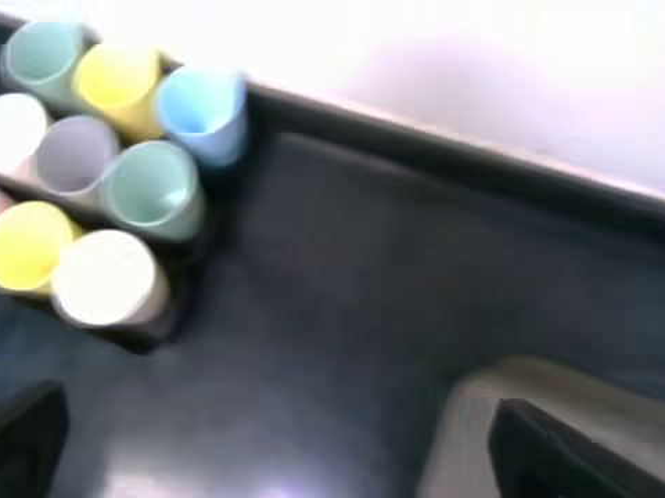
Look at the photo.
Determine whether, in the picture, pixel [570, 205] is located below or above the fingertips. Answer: above
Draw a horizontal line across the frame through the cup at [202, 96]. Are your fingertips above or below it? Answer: below
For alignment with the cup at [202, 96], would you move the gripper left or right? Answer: left
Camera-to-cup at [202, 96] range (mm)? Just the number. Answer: 378
